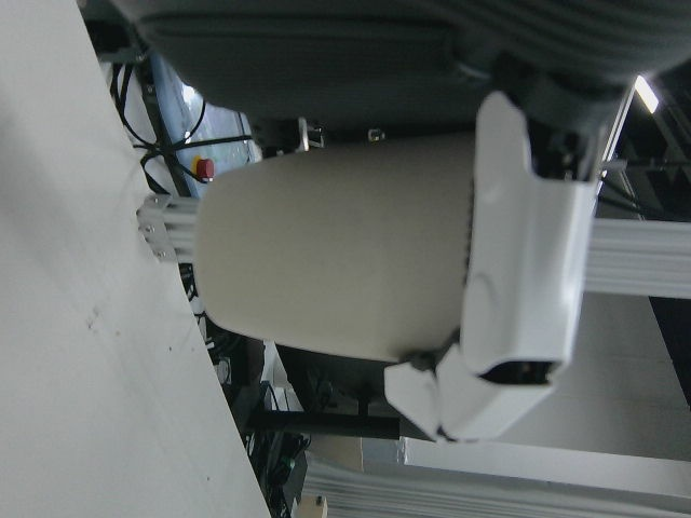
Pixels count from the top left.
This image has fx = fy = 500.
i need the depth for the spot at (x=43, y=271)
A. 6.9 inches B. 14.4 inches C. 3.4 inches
B
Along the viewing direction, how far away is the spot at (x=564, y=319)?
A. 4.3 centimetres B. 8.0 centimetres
B
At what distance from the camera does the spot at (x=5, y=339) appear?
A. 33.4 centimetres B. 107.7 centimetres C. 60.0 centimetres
A
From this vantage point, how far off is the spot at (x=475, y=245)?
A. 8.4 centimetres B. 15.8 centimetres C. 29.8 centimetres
A
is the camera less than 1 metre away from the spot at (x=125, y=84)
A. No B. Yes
B
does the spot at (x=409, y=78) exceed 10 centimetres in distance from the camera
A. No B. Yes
A
